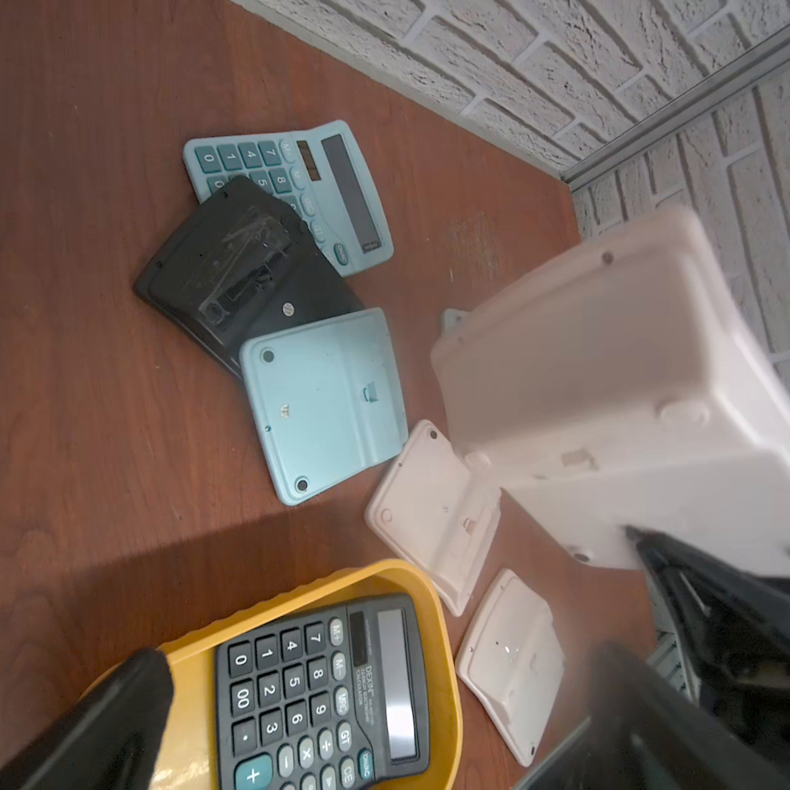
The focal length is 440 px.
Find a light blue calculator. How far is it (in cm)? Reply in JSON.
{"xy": [320, 371], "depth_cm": 33.8}
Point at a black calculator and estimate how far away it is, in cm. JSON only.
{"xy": [324, 676], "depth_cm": 30.6}
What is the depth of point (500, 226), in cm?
59.4
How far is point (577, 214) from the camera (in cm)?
78.6
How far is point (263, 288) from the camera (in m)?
0.318
